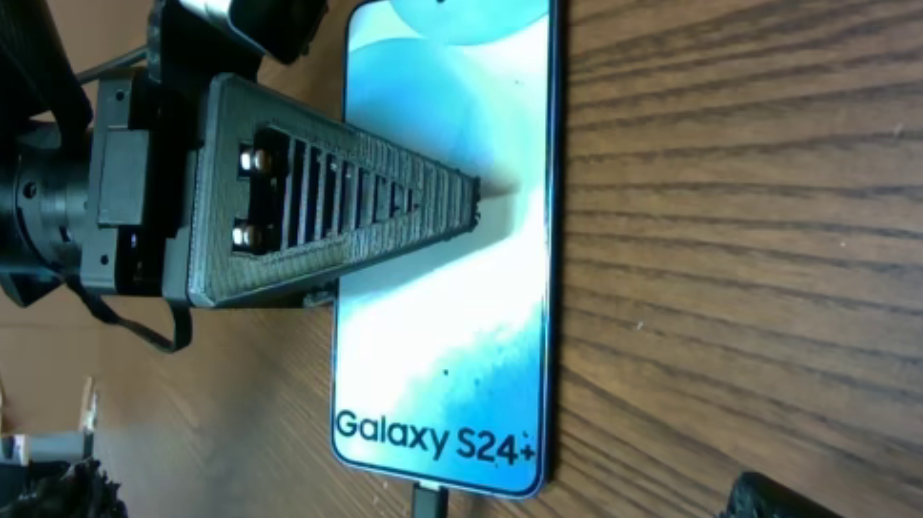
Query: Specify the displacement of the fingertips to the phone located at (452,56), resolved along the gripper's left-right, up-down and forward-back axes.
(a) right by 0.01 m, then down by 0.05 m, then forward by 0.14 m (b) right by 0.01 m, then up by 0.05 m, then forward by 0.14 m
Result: b
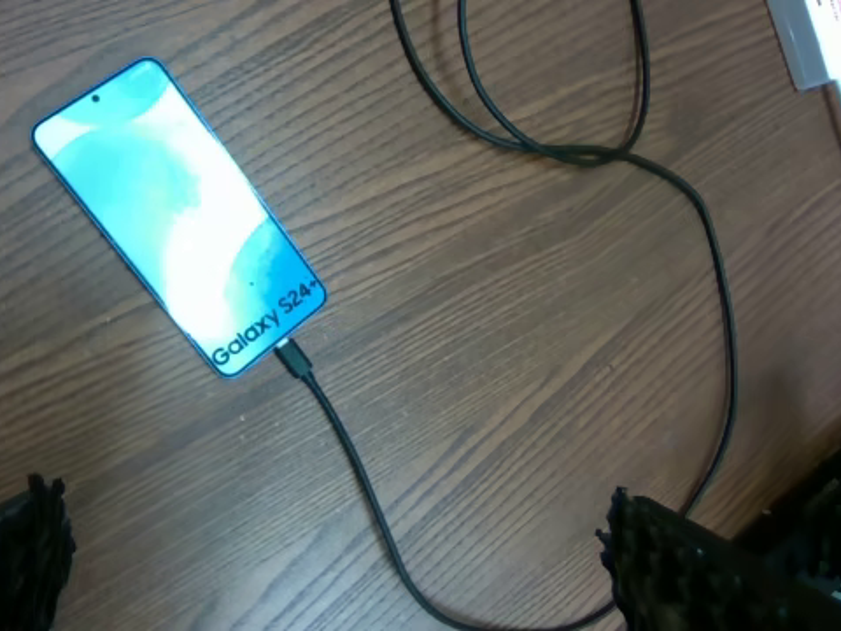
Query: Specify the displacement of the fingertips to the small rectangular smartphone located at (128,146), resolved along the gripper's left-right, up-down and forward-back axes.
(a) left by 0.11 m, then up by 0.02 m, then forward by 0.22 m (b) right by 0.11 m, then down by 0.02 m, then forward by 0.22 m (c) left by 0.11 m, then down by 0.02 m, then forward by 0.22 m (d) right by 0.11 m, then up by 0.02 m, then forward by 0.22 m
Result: a
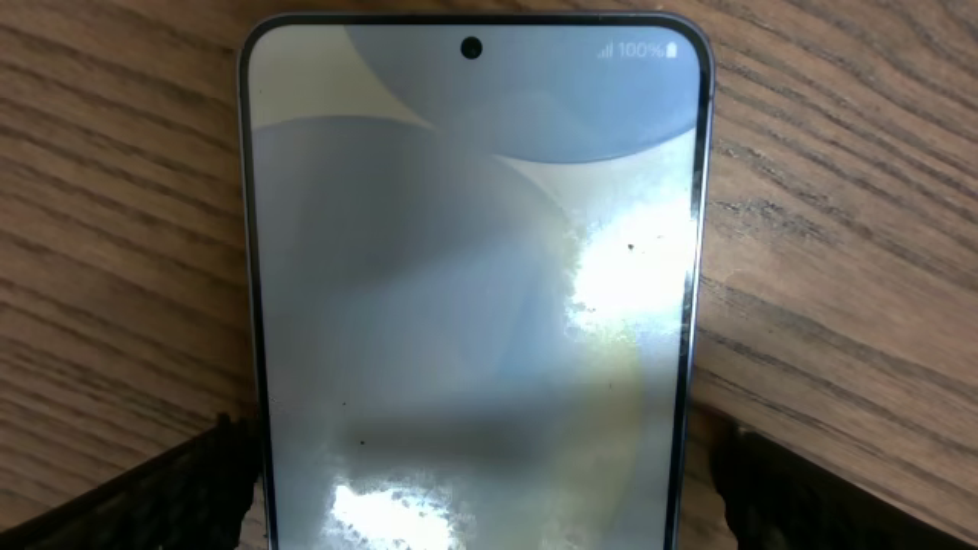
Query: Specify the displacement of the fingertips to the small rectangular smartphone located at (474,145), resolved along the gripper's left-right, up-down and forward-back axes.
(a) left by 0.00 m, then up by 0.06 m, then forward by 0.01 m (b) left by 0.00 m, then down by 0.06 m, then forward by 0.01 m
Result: a
